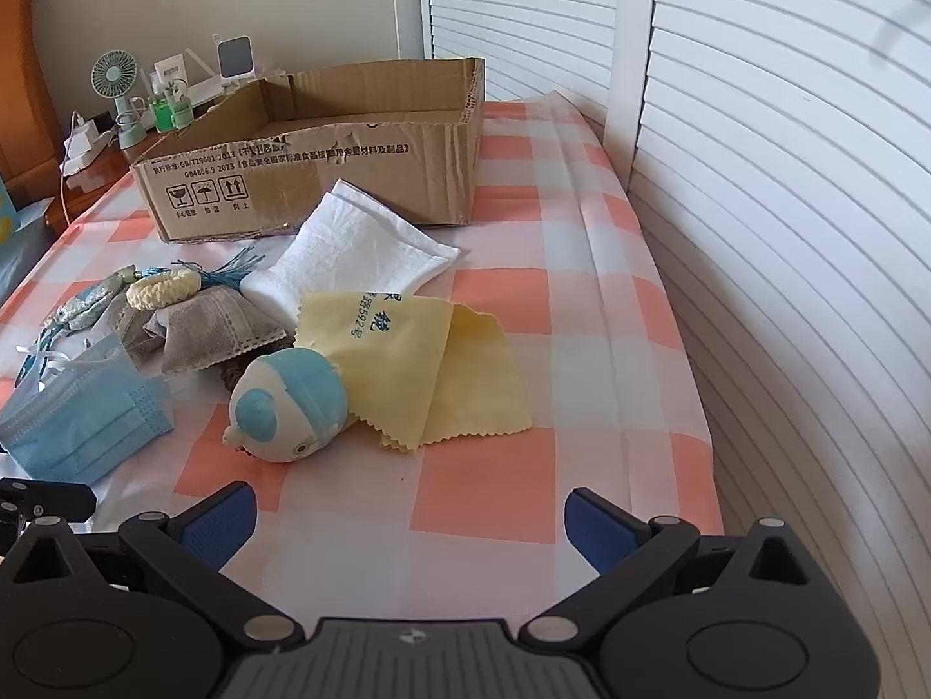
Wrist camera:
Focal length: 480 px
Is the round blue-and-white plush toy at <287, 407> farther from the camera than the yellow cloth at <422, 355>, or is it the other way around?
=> Looks like the yellow cloth.
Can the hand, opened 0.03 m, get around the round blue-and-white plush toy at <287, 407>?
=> no
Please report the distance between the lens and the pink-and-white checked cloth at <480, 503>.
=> It's about 18.4 cm away.
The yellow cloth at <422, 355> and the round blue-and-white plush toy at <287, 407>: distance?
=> Close to 6.2 cm.
